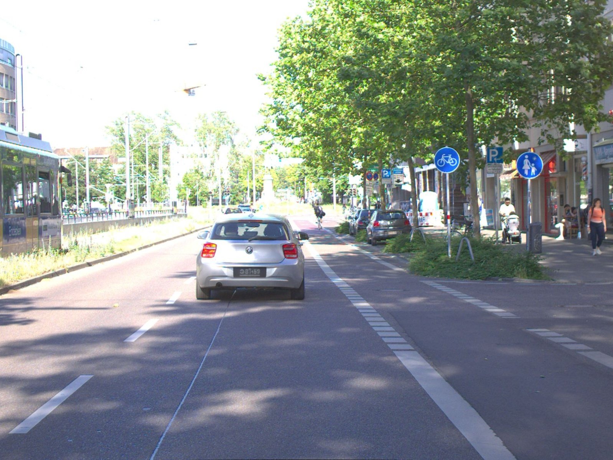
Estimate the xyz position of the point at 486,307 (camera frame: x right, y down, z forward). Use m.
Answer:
(2.78, 1.19, 20.36)

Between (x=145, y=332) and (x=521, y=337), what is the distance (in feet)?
14.8

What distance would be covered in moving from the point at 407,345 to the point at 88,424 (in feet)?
20.5

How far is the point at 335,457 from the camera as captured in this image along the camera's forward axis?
26.0 ft

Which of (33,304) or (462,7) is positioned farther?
(462,7)

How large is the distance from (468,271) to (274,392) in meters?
19.4

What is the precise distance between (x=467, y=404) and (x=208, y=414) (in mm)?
2046

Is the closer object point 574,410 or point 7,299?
point 574,410

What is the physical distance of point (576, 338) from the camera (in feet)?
50.9

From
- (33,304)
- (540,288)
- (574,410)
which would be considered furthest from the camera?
(540,288)

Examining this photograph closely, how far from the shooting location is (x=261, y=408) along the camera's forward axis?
991 centimetres

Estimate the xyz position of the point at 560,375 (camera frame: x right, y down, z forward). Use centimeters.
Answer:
(233, 132, 1205)

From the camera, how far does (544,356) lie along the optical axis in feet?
44.7

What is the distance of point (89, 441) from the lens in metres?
8.45

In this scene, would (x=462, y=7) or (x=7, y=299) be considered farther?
(x=462, y=7)

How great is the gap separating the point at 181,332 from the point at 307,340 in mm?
1794

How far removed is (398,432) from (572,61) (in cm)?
2530

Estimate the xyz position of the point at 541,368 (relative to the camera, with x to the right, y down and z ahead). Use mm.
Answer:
(2239, 1314, 12539)

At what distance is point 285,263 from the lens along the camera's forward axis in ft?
66.5

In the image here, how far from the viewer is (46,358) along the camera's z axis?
1301cm

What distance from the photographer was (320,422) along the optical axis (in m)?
9.20

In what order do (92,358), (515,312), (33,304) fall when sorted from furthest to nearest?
(33,304) → (515,312) → (92,358)

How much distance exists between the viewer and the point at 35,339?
596 inches
